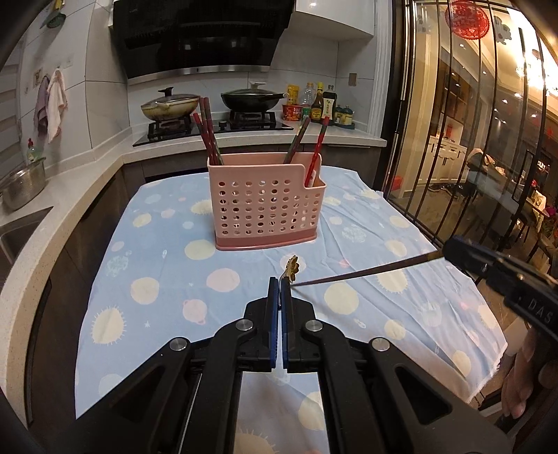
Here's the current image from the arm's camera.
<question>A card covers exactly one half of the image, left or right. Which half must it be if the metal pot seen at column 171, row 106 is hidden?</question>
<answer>left</answer>
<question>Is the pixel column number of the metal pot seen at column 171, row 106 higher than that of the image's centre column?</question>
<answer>no</answer>
